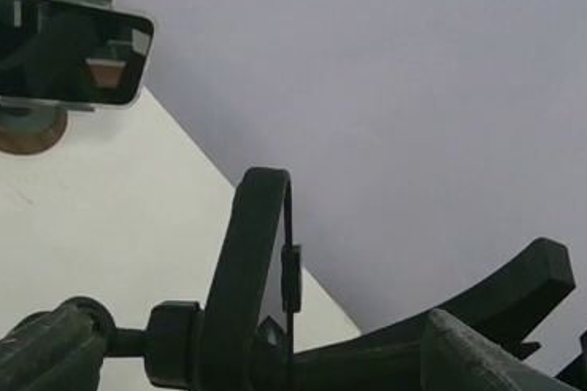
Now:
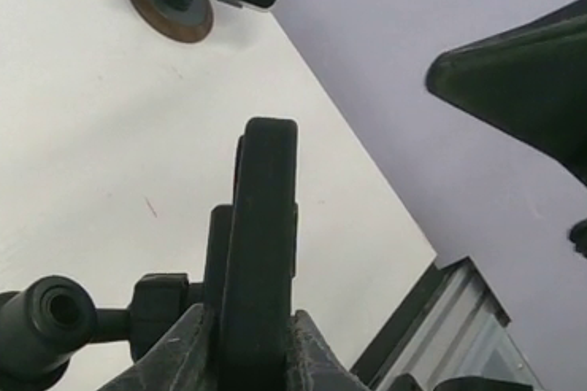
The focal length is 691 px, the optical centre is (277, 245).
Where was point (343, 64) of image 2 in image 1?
[233, 131]
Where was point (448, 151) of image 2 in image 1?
[361, 222]
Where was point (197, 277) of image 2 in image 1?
out of view
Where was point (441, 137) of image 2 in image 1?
[352, 207]
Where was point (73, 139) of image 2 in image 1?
out of view
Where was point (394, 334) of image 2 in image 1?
out of view
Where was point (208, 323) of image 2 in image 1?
on the gripper
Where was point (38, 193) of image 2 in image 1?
out of view
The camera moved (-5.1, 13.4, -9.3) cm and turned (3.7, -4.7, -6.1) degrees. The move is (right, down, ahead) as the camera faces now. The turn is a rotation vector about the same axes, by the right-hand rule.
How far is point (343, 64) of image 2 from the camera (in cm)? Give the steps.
Same point in image 1: (233, 131)
Lens distortion: small
Corrected for the turn = (233, 131) rotated by (-3.7, 4.7, 6.1) degrees = (300, 175)
Parallax in y = 175 - 64 = 111 px
Pixels from centre = 175 - 245 = -70 px
Depth = (focal length * move down - pixels from centre * move ahead) / parallax = (691 * 13.4 - (-70) * (-9.3)) / 111 = (9259.4 - 651) / 111 = 8608.4 / 111 = 77.6 cm
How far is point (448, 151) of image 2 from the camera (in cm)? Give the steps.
Same point in image 1: (361, 222)
Lens distortion: small
Corrected for the turn = (361, 222) rotated by (-3.7, 4.7, 6.1) degrees = (419, 279)
Parallax in y = 279 - 151 = 128 px
Pixels from centre = 279 - 245 = 34 px
Depth = (focal length * move down - pixels from centre * move ahead) / parallax = (691 * 13.4 - 34 * (-9.3)) / 128 = (9259.4 - (-316.2)) / 128 = 9575.6 / 128 = 74.8 cm
